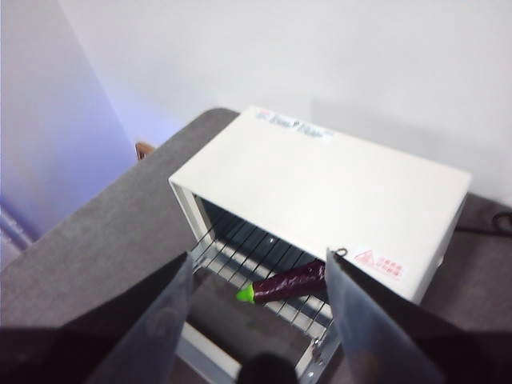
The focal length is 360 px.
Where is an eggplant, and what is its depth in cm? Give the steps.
Location: (292, 282)
Edges: (278, 273), (287, 299)
Size in the image = √((287 - 278)² + (299 - 273)²) = 28 px
Actual size ≈ 3.6 cm
Distance = focal length · actual size / size in the image = 360 · 3.6 / 28 = 46.3 cm
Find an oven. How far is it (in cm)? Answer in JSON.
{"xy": [336, 177], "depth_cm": 47.8}
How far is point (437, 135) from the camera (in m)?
0.635
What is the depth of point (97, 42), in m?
1.116
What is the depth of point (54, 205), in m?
1.391
